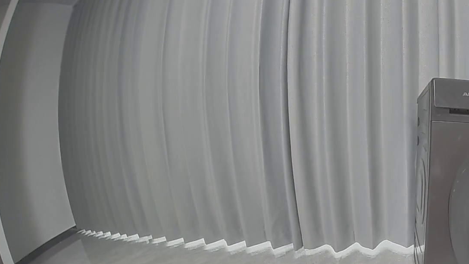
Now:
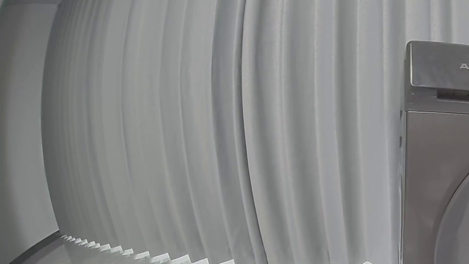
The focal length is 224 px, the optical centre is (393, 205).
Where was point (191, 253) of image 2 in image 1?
[227, 237]
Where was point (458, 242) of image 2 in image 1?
[463, 202]
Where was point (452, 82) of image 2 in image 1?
[458, 104]
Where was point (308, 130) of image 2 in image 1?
[342, 131]
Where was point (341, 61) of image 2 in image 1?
[369, 77]
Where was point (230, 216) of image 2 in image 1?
[271, 201]
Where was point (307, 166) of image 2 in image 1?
[341, 160]
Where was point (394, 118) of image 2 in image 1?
[411, 123]
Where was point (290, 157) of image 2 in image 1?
[328, 152]
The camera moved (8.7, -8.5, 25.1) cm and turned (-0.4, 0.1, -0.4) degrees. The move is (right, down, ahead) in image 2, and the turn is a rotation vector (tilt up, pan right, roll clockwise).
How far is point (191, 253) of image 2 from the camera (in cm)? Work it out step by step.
In image 1: (227, 237)
Lens distortion: too large to triangulate
Depth by eye ≈ 100.9 cm
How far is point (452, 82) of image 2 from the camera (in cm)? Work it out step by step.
In image 1: (458, 104)
Lens distortion: too large to triangulate
Depth by eye ≈ 33.4 cm
